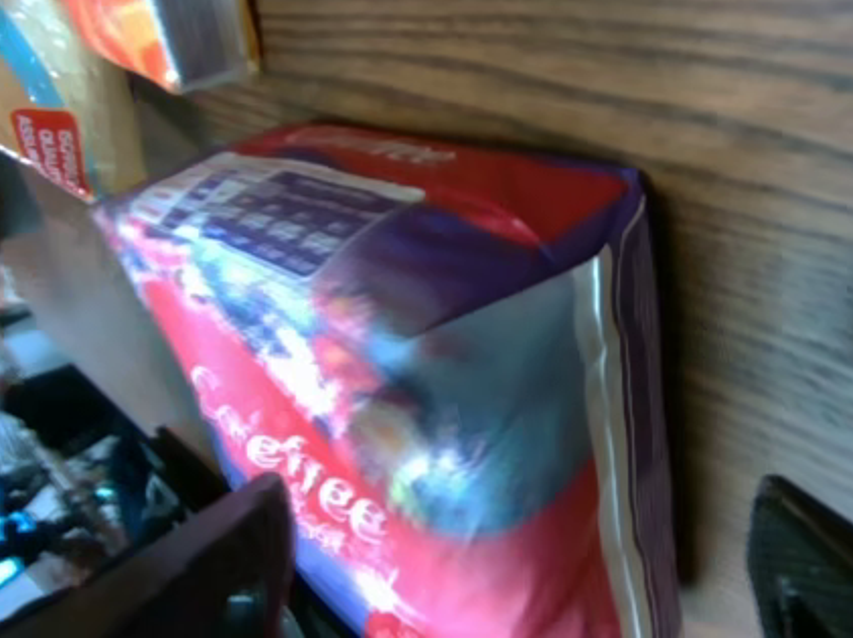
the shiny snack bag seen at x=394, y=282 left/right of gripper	Left
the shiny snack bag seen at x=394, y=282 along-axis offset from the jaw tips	10 millimeters
